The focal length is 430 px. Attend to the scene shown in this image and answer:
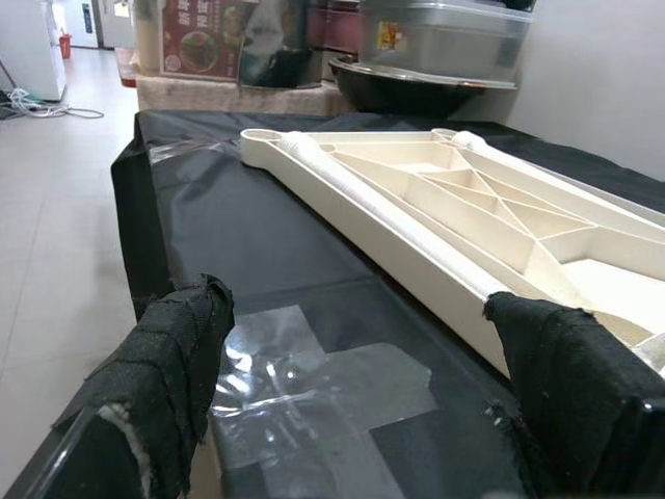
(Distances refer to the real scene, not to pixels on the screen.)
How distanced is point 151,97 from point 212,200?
0.726m

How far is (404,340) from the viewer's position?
27.1 cm

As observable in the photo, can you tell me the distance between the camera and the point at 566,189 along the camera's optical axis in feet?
1.680

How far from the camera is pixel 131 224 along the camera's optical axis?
0.832 meters

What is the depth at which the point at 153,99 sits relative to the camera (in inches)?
39.47

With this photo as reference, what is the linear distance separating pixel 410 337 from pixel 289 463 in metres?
0.118

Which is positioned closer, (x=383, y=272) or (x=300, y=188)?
(x=383, y=272)

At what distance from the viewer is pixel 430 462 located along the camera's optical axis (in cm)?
19.3

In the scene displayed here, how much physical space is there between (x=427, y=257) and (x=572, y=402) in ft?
0.783

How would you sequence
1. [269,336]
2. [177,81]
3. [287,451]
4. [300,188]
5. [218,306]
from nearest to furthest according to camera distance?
[218,306], [287,451], [269,336], [300,188], [177,81]

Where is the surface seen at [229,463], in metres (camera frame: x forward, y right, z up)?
(0.189, -0.048, -0.094)

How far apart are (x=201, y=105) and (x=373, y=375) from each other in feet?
3.251

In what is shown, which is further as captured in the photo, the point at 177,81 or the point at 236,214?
the point at 177,81

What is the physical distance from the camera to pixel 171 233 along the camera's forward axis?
36.4 cm

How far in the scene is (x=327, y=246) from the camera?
0.371 metres

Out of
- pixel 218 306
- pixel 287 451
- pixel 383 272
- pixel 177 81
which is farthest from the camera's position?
pixel 177 81

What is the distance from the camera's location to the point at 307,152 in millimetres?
473

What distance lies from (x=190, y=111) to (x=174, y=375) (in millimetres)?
772

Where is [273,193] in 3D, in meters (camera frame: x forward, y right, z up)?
(0.459, -0.069, 0.061)

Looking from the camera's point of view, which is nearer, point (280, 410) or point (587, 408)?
point (587, 408)

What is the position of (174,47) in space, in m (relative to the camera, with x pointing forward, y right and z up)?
(1.004, -0.388, 0.483)

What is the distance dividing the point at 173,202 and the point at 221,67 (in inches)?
30.68

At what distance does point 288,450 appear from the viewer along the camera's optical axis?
191mm
